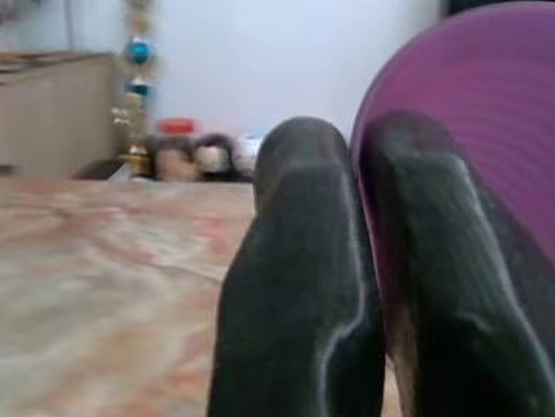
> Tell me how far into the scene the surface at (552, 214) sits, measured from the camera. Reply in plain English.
About 12.2 centimeters from the camera.
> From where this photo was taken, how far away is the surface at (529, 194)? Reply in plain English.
12.3 centimeters or so.
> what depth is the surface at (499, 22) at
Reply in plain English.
Maybe 10.7 centimeters.
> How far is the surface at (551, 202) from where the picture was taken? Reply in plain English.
The camera is 12.1 centimeters from the surface at (551, 202).
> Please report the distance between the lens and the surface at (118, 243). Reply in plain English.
That's 68.8 centimeters.
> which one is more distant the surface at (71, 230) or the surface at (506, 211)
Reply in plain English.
That's the surface at (71, 230).
